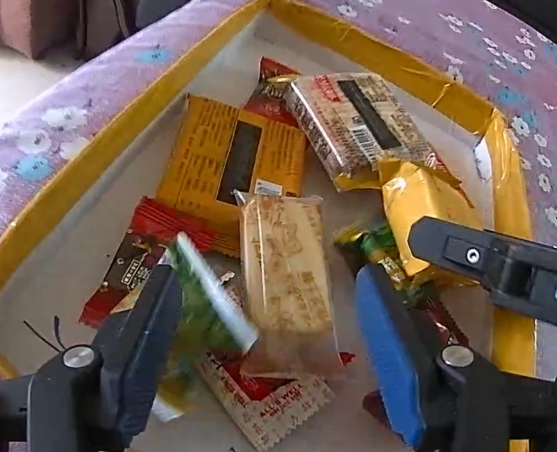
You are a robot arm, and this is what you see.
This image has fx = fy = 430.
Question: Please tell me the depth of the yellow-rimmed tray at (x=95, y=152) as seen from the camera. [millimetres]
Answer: 173 millimetres.

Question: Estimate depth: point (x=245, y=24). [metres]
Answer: 0.286 metres.

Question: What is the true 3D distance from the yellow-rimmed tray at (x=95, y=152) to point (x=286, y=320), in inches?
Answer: 4.2 inches.

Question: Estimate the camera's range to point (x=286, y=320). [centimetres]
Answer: 16.7 centimetres.

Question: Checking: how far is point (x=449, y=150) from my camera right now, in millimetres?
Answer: 318 millimetres.

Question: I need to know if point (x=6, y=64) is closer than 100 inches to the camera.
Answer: Yes.

